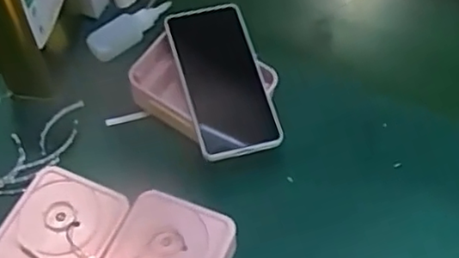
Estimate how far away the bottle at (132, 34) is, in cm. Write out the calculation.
Endpoints: (90, 52), (171, 2)
Physical size ≈ 10.8 cm
Apparent size = √((171 − 90)² + (52 − 2)²) = 95 px
Focal length ≈ 620 px
Distance = focal length × physical size ÷ apparent size = 620 × 10.8 ÷ 95 = 70.5 cm
